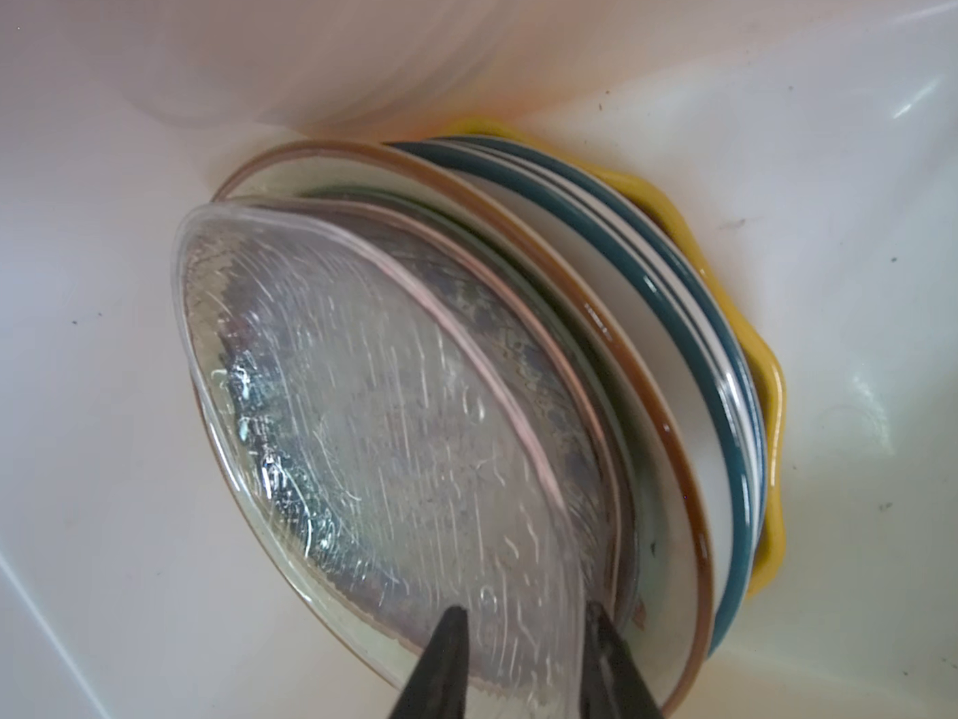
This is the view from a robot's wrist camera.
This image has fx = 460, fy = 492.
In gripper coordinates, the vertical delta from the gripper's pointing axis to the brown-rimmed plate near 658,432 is 39 mm up.
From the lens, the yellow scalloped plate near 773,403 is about 112 mm away.
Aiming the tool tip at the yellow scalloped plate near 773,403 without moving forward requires 63 mm right and 30 mm up.
